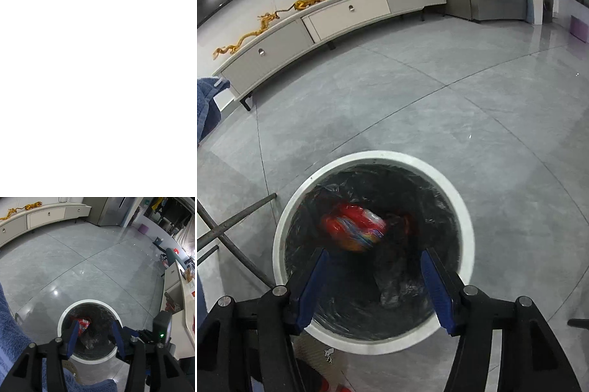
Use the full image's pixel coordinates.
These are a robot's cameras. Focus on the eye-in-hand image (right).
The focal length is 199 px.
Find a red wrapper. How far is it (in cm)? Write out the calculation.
Location: (353, 227)
Edge pixels: (338, 207), (372, 245)
Span in pixels = √((372 - 338)² + (245 - 207)²) = 51 px
True span ≈ 8.2 cm
Distance = focal length · true span / span in pixels = 199 · 8.2 / 51 = 32.0 cm
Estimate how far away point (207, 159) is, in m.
1.000
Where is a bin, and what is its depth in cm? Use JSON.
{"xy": [374, 154], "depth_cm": 26.5}
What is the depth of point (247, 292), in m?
0.536
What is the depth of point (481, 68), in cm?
67.0
